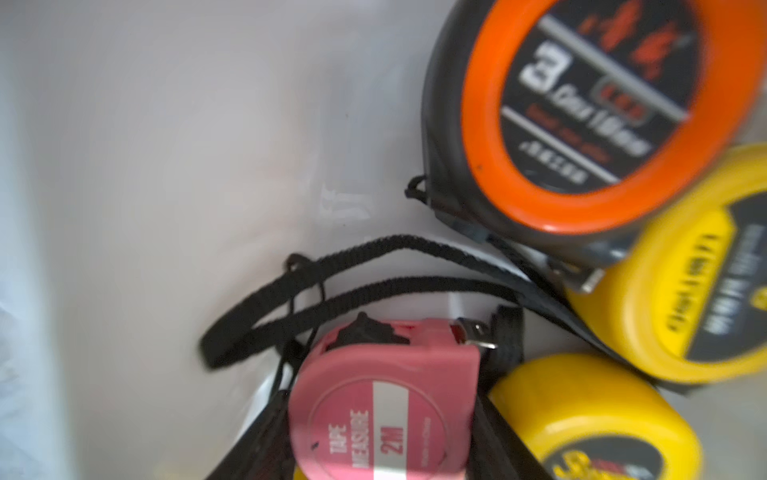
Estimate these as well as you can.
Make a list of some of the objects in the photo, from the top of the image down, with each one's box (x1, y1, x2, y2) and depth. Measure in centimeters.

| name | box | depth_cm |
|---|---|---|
| orange black tape measure | [422, 0, 767, 267] | 4.7 |
| yellow tape measure | [490, 354, 702, 480] | 7.7 |

